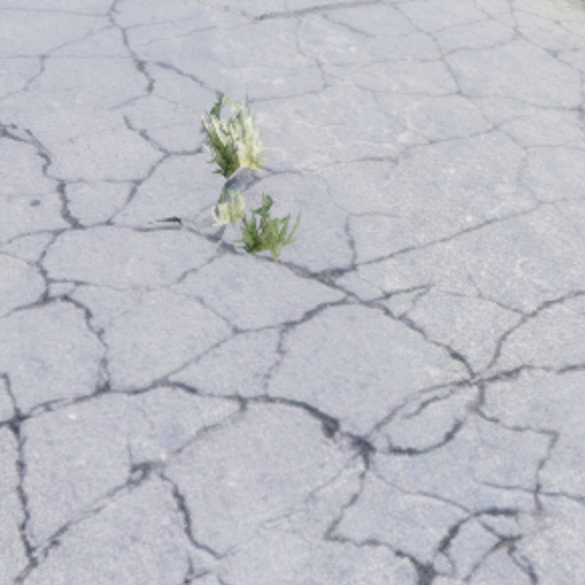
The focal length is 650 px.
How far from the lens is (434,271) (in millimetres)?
3315

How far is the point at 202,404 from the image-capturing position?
9.15 feet

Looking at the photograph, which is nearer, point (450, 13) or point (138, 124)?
point (138, 124)

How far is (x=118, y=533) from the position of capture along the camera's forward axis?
96.6 inches

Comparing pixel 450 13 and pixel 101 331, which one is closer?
pixel 101 331

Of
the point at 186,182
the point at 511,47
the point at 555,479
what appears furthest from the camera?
the point at 511,47

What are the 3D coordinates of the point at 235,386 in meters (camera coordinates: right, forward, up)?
(-0.22, 2.85, -0.38)

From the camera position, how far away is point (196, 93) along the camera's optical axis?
14.3 ft

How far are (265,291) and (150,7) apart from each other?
127 inches

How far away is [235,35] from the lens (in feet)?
16.3

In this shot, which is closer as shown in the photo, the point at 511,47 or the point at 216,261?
the point at 216,261

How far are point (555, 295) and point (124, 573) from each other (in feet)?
7.44

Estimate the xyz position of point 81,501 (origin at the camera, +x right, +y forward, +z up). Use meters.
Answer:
(-0.72, 2.53, -0.72)

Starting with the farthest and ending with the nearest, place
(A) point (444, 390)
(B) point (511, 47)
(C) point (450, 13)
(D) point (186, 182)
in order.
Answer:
(C) point (450, 13) → (B) point (511, 47) → (D) point (186, 182) → (A) point (444, 390)

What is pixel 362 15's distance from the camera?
5.35 meters

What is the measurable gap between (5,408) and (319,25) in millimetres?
3806

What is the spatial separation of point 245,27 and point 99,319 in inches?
119

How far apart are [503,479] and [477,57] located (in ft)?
11.9

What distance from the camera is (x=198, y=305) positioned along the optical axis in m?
3.14

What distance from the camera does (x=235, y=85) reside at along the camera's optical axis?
447 centimetres

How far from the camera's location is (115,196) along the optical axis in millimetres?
3641

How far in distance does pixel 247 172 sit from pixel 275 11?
7.32 ft

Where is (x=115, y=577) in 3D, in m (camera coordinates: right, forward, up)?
(-0.55, 2.36, -0.92)
